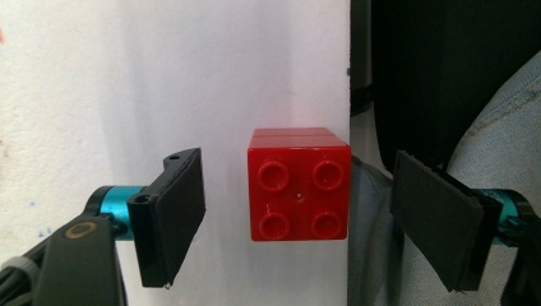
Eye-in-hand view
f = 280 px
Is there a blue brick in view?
no
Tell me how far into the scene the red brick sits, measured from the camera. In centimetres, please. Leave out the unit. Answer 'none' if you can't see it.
8.1
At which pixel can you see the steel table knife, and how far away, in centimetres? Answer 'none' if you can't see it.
none
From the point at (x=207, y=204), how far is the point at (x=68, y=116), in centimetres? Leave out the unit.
7.7
